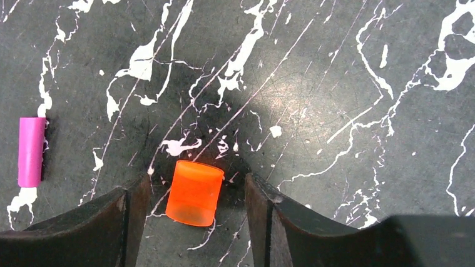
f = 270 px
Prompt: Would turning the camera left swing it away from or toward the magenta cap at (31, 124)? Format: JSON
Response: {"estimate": "toward"}

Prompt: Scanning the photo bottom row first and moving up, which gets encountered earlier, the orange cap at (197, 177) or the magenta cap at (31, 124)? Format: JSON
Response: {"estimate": "the orange cap"}

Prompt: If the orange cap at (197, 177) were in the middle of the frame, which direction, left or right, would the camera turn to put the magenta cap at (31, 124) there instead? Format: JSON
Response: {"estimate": "left"}

